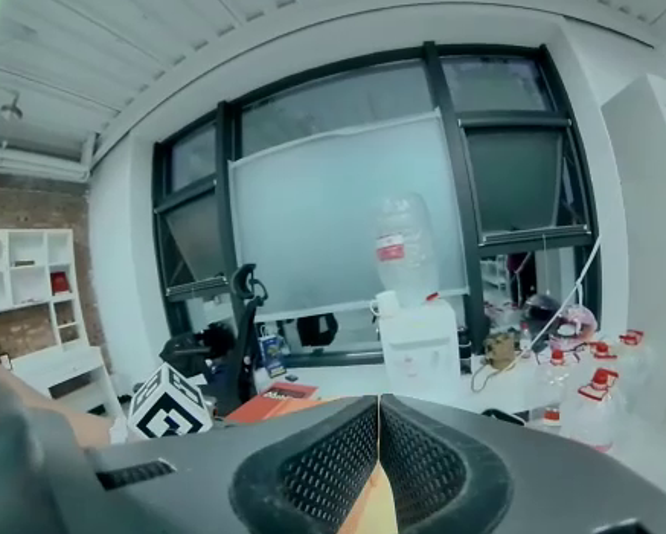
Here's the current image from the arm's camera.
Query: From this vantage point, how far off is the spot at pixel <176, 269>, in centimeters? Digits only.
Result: 208.5
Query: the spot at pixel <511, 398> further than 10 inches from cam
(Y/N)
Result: Y
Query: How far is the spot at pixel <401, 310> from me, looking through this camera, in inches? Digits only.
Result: 33.6
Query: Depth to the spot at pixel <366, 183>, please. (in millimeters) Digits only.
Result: 1458
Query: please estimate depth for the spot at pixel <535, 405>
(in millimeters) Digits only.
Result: 749
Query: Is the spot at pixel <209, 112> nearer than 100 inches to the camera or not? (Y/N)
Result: Y
